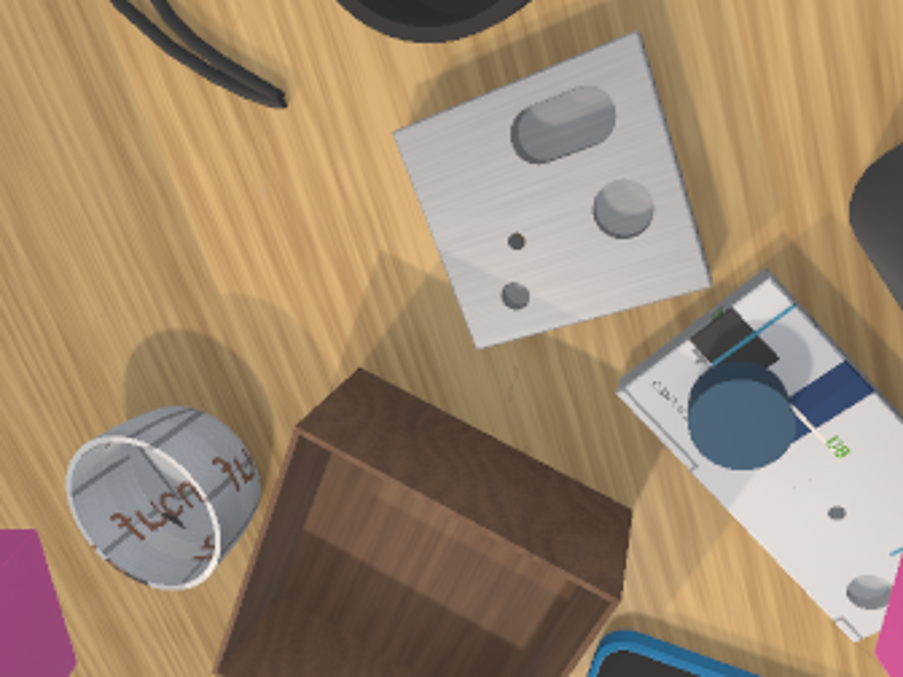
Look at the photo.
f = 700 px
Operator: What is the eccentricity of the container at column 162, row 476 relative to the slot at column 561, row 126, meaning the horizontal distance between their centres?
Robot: Roughly 18 centimeters
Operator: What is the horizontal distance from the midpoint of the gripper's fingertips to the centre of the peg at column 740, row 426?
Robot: Roughly 4 centimeters
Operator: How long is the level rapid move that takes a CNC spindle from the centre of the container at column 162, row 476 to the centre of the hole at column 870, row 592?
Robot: Roughly 21 centimeters
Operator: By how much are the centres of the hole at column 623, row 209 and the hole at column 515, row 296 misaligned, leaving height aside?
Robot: Roughly 3 centimeters
